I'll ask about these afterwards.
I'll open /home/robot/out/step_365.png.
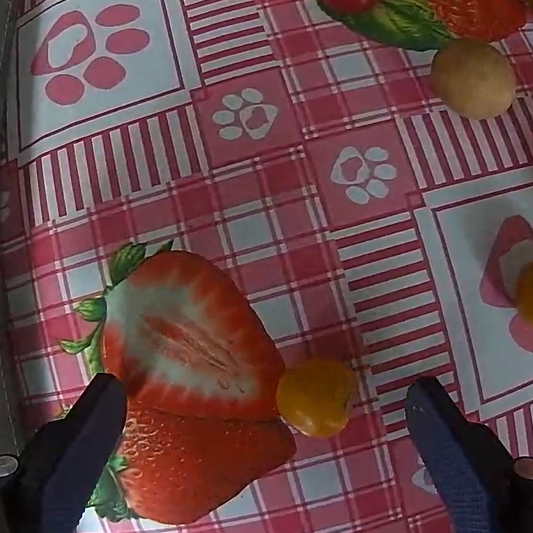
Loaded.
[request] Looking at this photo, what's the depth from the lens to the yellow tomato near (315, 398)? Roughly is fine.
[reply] Roughly 4 inches.
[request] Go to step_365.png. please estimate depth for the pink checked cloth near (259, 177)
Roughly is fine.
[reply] Maybe 5 inches.
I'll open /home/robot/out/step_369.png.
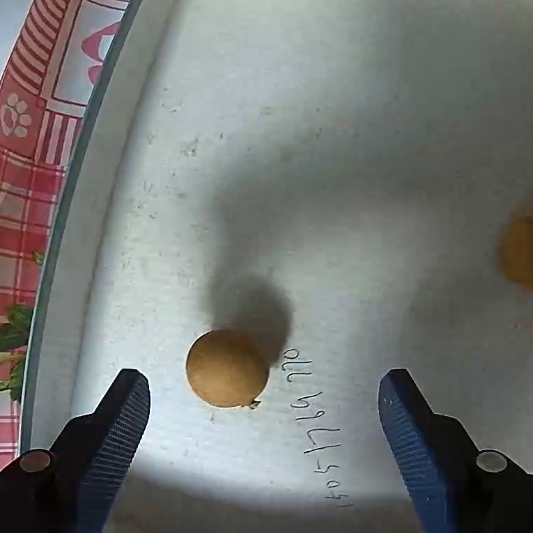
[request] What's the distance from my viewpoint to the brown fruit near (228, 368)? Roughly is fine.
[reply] 5 inches from the camera.
